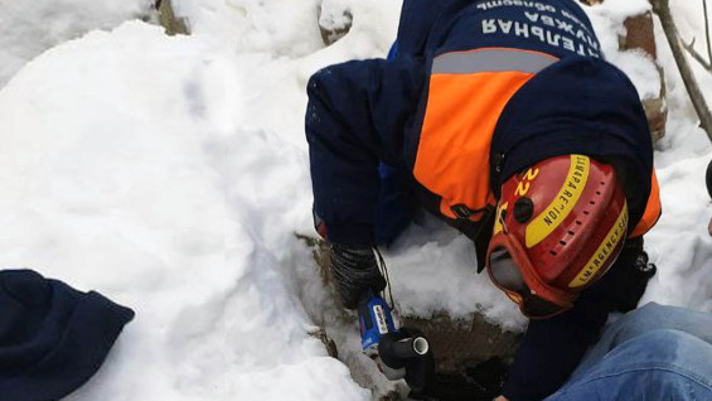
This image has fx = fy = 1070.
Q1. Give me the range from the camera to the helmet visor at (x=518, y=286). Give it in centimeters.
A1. 183.7

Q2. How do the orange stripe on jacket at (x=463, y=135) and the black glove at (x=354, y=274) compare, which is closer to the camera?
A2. orange stripe on jacket

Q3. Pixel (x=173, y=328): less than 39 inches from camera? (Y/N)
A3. N.

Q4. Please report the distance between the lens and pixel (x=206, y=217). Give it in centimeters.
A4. 230.3

